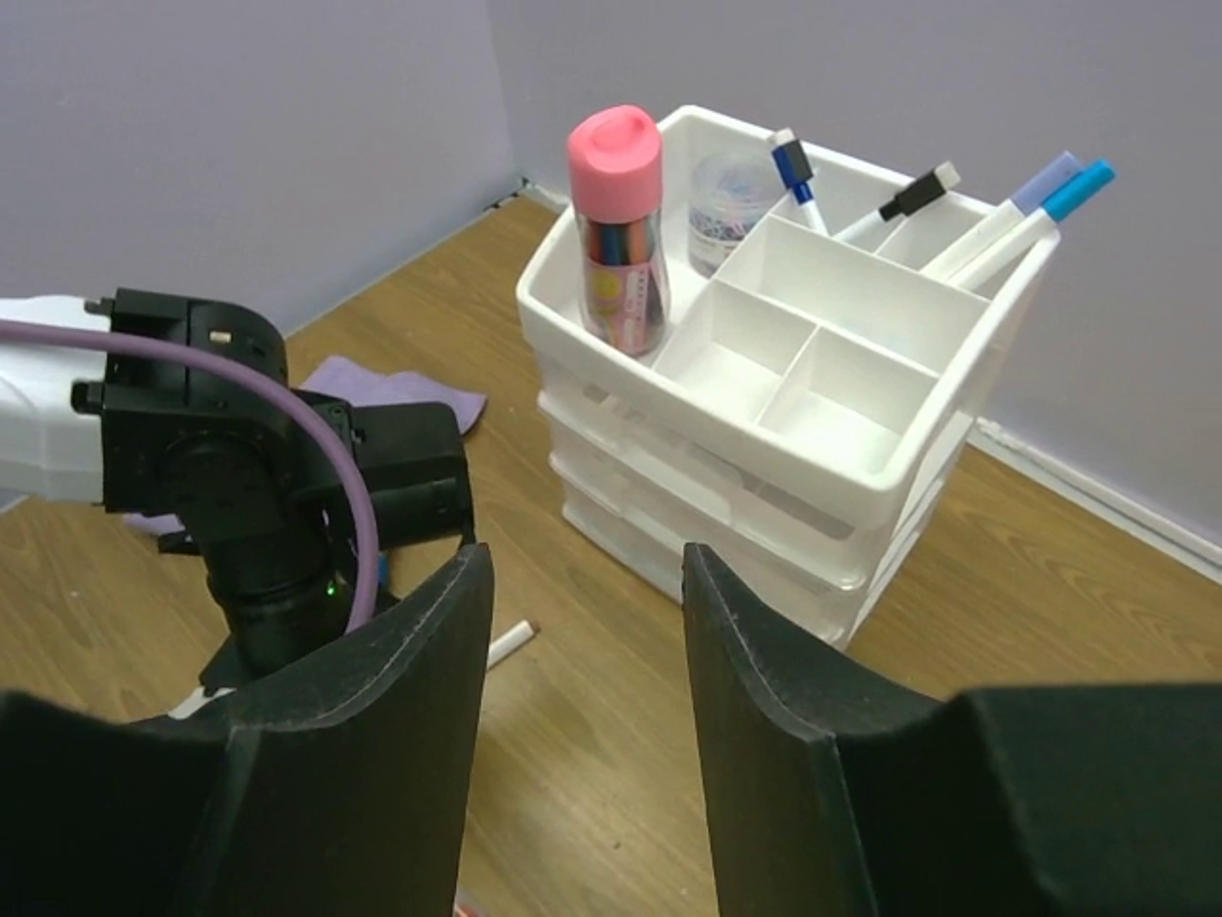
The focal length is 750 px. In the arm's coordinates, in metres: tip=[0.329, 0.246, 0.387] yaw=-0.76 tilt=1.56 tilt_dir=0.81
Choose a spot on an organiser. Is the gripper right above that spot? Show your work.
Organiser: pixel (791, 430)
Going straight down, the gripper lands at: (645, 898)
Error right in the picture ≈ 0.086 m
Error up in the picture ≈ 0.170 m
Picture right, in the arm's axes = (cos(yaw), sin(yaw)) = (cos(-0.76), sin(-0.76)) = (0.725, -0.689)
Picture up, in the arm's axes = (-sin(yaw), cos(yaw)) = (0.689, 0.725)
Move = error right × picture right + error up × picture up = 0.086 × (0.725, -0.689) + 0.170 × (0.689, 0.725) = (0.179, 0.064) m
New position = tip + move = (0.329, 0.246) + (0.179, 0.064) = (0.508, 0.310) m
Length of the move = √(0.179² + 0.064²) = 0.190 m
Lined up (within 0.02 m)? 0.190 ≥ 0.02, so no
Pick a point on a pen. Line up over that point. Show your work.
Pen: pixel (1024, 201)
Going straight down, the gripper lands at: (645, 898)
Error right in the picture ≈ 0.201 m
Error up in the picture ≈ 0.245 m
Picture right, in the arm's axes = (cos(yaw), sin(yaw)) = (cos(-0.76), sin(-0.76)) = (0.725, -0.689)
Picture up, in the arm's axes = (-sin(yaw), cos(yaw)) = (0.689, 0.725)
Move = error right × picture right + error up × picture up = 0.201 × (0.725, -0.689) + 0.245 × (0.689, 0.725) = (0.315, 0.039) m
New position = tip + move = (0.329, 0.246) + (0.315, 0.039) = (0.644, 0.285) m
Length of the move = √(0.315² + 0.039²) = 0.317 m
Lined up to begin with (within 0.02 m)? 0.317 ≥ 0.02, so no
